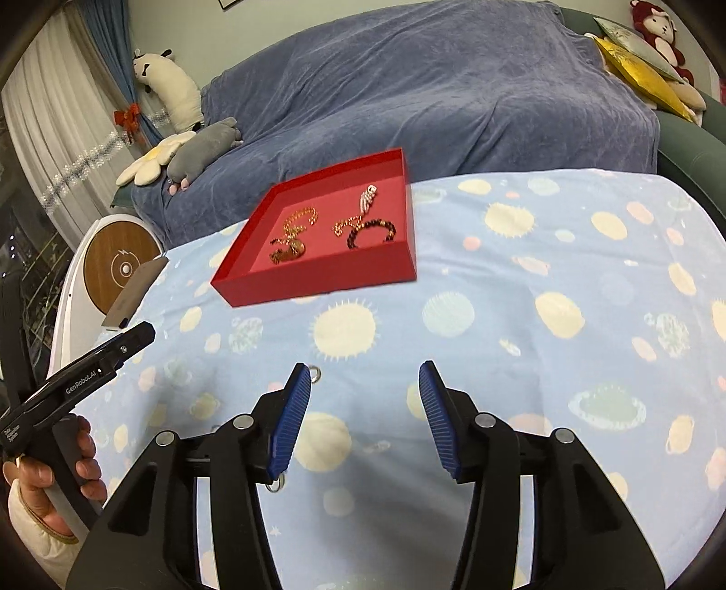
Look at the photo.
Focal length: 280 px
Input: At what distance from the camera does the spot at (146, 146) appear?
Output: 116.5 cm, roughly.
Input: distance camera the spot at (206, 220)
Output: Approximately 100.3 cm.
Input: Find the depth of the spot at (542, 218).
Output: Close to 27.2 cm.
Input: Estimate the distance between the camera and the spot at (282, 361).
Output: About 25.6 cm from the camera.
